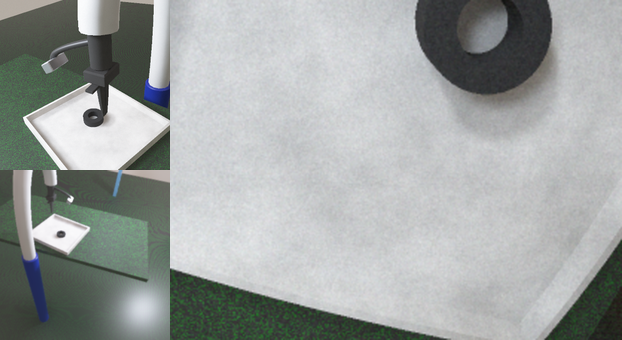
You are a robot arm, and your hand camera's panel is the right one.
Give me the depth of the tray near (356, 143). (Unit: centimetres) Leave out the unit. 23.6
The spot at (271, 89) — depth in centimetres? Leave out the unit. 21.6
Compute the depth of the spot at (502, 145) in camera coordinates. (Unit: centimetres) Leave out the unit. 25.0
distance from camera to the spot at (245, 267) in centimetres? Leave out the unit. 24.7
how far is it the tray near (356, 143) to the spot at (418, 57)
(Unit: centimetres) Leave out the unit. 5.4
